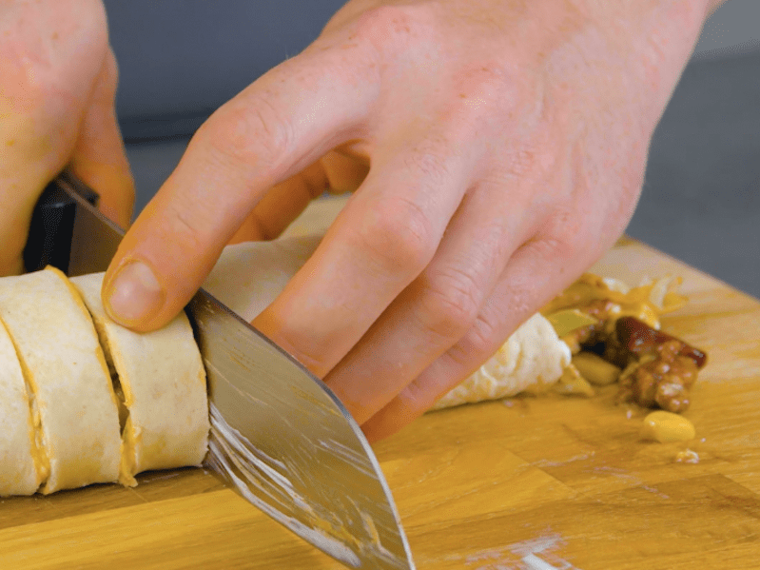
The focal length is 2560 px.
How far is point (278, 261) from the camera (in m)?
0.65
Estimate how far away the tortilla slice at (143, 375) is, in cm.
59.6
